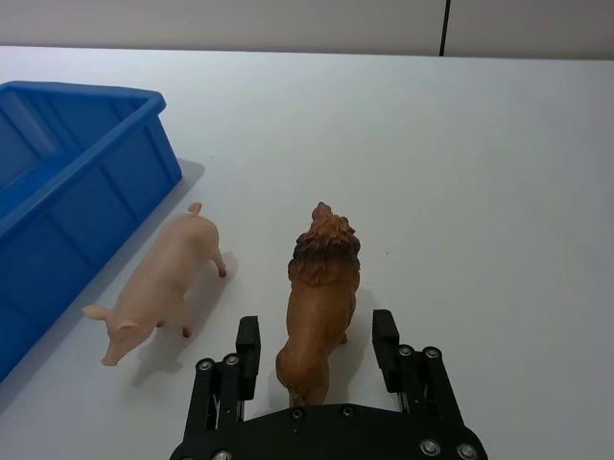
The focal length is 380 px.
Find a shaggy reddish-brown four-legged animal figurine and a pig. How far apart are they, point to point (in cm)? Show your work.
Shaggy reddish-brown four-legged animal figurine: pixel (324, 265), depth ~ 16.5 cm
Pig: pixel (150, 301), depth ~ 18.7 cm
Difference across the image ~ 8.8 cm
Depth difference = 18.7 - 16.5 = 2.2 cm
Distance = sqrt(difference across the image**2 + depth difference**2) = sqrt(8.8**2 + 2.2**2) = 9.1 cm
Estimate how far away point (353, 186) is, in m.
0.290
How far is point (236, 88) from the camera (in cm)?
42.8
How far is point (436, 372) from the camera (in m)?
0.138
